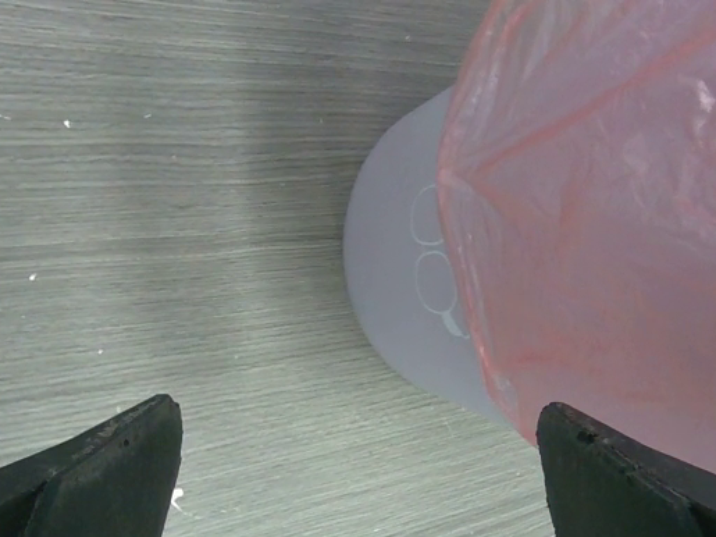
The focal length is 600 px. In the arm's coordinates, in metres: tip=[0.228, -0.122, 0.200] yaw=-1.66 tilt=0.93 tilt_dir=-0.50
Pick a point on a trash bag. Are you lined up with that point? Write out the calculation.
Trash bag: at (698, 146)
Where the gripper would land if it went straight down: (196, 357)
Error right in the picture ~ 0.063 m
Error up in the picture ~ 0.062 m
Picture right, in the arm's axes = (cos(yaw), sin(yaw)) = (cos(-1.66), sin(-1.66)) = (-0.089, -0.996)
Picture up, in the arm's axes = (-sin(yaw), cos(yaw)) = (0.996, -0.089)
Move = error right * picture right + error up * picture up = 0.063 * (-0.089, -0.996) + 0.062 * (0.996, -0.089) = (0.056, -0.068) m
Goal = tip + move = (0.228, -0.122) + (0.056, -0.068) = (0.284, -0.190) m
Length of the move = sqrt(0.056**2 + (-0.068)**2) = 0.088 m
Lined up (within 0.02 m)? 0.088 >= 0.02, so no
